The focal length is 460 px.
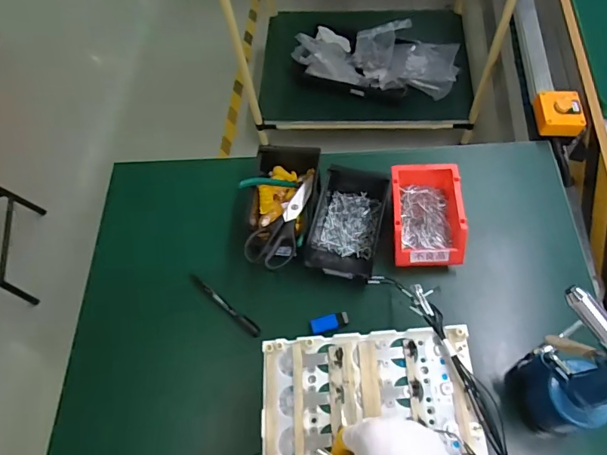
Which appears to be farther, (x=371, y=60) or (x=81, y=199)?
(x=81, y=199)

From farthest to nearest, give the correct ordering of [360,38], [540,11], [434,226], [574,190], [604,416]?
[360,38]
[540,11]
[574,190]
[434,226]
[604,416]

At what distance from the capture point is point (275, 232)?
28.75 inches

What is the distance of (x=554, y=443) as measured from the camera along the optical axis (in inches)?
23.69

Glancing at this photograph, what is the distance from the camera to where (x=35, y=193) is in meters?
1.949

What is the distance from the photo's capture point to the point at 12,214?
5.791 feet

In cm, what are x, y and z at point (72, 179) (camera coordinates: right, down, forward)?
(-97.6, -20.7, 205.4)

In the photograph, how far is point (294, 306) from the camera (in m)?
0.761

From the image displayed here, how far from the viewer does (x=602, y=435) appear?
587 millimetres

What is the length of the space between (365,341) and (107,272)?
473 millimetres

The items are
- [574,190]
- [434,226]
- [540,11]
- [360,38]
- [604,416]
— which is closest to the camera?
[604,416]

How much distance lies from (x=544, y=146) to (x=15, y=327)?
1816 millimetres

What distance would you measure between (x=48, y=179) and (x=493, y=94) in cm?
183.5

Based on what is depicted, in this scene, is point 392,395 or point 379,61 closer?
point 392,395

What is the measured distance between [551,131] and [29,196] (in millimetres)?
1895

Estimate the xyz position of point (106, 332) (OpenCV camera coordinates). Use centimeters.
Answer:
(-30.3, 16.3, 74.8)

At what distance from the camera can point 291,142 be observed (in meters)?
1.854

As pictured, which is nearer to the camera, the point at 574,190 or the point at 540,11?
the point at 574,190

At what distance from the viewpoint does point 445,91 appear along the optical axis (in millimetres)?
1722

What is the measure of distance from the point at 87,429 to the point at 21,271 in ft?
4.330

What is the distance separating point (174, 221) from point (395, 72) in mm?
1263

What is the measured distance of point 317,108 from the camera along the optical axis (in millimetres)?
1863

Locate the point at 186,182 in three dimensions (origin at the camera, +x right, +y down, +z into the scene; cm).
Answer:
(-22.6, -8.9, 92.6)
